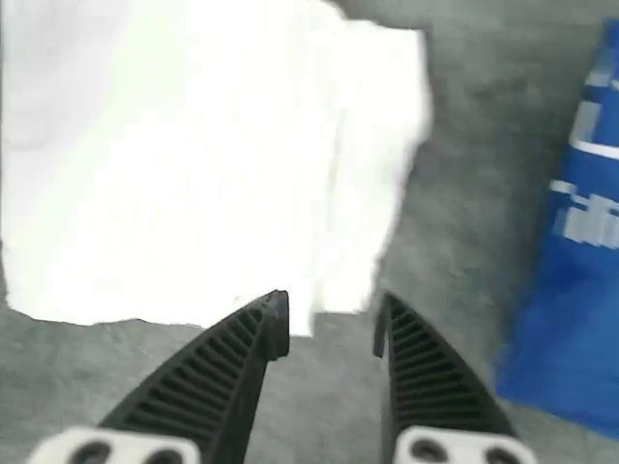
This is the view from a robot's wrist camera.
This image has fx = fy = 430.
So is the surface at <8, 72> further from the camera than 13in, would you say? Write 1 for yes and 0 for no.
0
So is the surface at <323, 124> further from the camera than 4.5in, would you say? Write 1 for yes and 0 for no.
1
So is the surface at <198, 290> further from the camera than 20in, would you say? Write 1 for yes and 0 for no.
0
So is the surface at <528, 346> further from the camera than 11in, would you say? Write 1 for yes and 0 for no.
0
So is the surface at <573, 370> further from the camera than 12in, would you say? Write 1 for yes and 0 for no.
0
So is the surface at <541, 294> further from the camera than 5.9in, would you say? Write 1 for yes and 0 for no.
1
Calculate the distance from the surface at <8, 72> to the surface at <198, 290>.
5.4in
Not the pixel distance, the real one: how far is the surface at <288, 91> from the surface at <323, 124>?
0.9in
